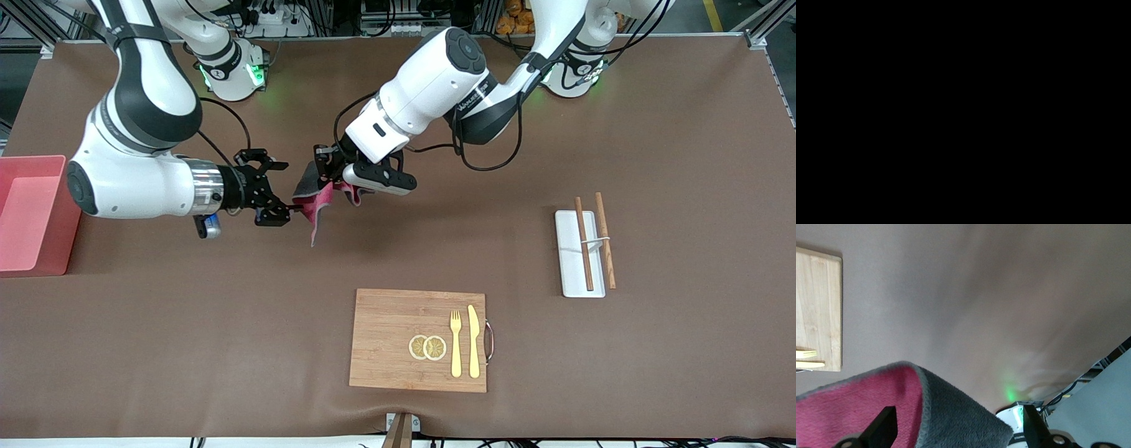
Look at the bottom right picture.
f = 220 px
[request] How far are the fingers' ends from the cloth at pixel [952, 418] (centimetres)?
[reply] It measures 1.0 centimetres.
